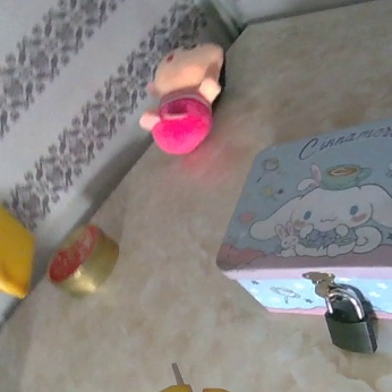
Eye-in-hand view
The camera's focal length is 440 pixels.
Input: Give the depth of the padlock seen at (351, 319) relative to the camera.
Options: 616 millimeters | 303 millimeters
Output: 303 millimeters
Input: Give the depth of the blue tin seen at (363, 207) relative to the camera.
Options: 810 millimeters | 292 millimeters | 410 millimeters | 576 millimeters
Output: 292 millimeters
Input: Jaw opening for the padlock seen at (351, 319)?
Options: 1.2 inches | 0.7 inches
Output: 1.2 inches
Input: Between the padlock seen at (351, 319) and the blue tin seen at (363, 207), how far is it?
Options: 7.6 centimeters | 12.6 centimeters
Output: 7.6 centimeters
